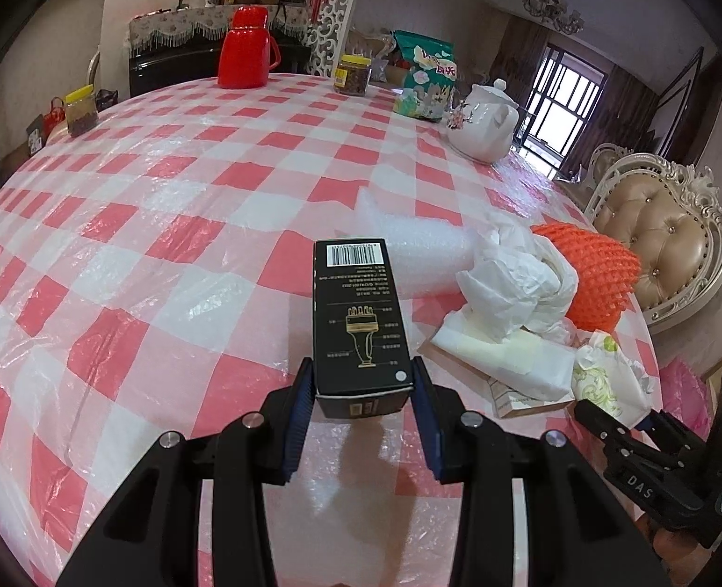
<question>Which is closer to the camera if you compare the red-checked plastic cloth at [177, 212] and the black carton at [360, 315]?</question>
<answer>The black carton</answer>
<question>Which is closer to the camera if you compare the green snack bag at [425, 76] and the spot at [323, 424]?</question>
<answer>The spot at [323, 424]</answer>
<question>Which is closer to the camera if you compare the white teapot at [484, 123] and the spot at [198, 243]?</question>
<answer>The spot at [198, 243]</answer>
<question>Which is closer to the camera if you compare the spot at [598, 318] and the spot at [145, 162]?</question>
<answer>The spot at [598, 318]</answer>
